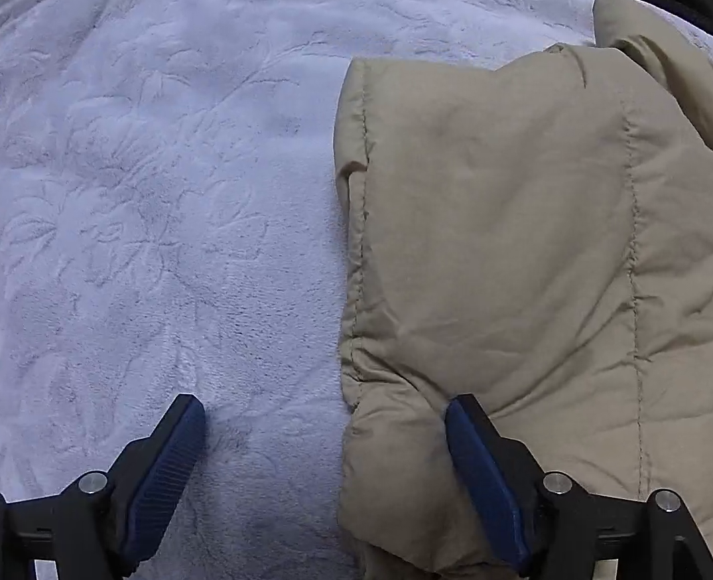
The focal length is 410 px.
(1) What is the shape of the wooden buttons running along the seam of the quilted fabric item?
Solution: No wooden buttons are visible; the seam is plain stitching.
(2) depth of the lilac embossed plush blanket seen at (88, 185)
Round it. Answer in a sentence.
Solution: The camera is 17 cm from the lilac embossed plush blanket seen at (88, 185).
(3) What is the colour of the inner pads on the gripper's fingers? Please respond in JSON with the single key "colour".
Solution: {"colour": "blue"}
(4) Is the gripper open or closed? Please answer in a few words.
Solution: The gripper is open.
